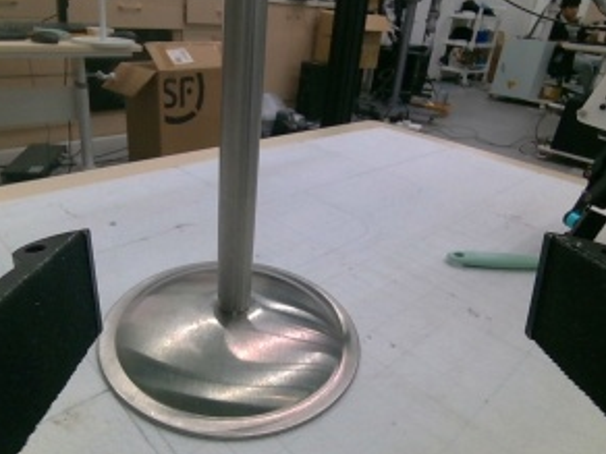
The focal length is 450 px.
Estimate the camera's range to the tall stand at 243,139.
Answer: About 21.4 cm
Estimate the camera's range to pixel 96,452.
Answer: About 18.5 cm
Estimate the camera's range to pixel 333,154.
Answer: About 64.9 cm
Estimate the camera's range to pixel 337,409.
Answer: About 22.6 cm
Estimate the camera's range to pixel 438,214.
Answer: About 48.1 cm
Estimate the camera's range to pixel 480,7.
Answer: About 422.5 cm
